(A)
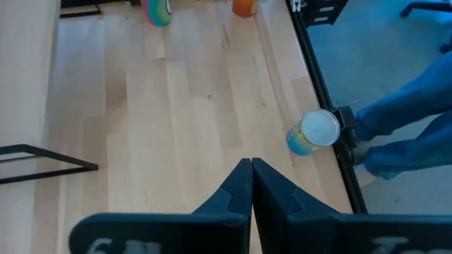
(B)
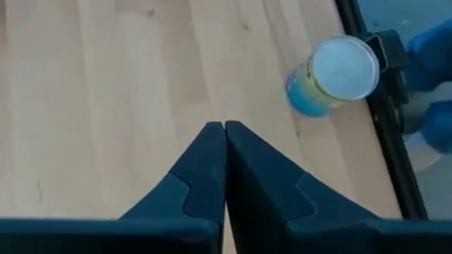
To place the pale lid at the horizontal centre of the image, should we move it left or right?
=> left
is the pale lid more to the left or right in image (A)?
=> right
